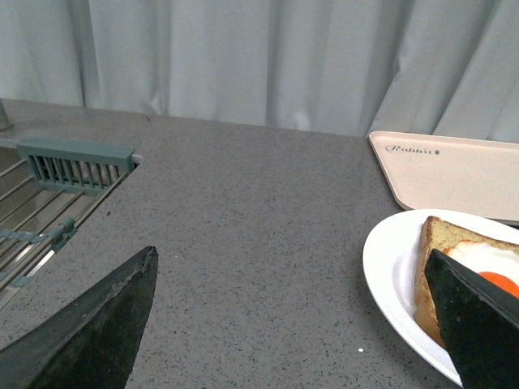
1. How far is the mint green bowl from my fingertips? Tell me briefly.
This photo doesn't show any mint green bowl.
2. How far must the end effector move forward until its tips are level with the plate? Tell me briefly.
Around 16.6 cm forward.
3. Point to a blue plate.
I can't find the blue plate in this picture.
